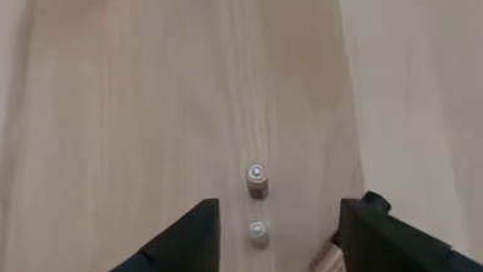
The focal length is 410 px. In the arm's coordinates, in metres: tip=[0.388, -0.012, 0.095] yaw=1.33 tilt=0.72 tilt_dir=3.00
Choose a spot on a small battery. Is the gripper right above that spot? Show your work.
Small battery: pixel (256, 173)
Where the gripper would land: (279, 253)
Gap right in the picture ≈ -0.011 m
Gap up in the picture ≈ 0.039 m
Picture right, in the arm's axes = (cos(yaw), sin(yaw)) = (cos(1.33), sin(1.33)) = (0.238, 0.971)
Picture up, in the arm's axes = (-sin(yaw), cos(yaw)) = (-0.971, 0.238)
Move = gap right · picture right + gap up · picture up = -0.011 · (0.238, 0.971) + 0.039 · (-0.971, 0.238) = (-0.040, -0.001) m
Goal = tip + move = (0.388, -0.012) + (-0.040, -0.001) = (0.348, -0.013) m
Distance to move = √((-0.040)² + (-0.001)²) = 0.040 m
Lined up (within 0.02 m)? 0.040 ≥ 0.02, so no
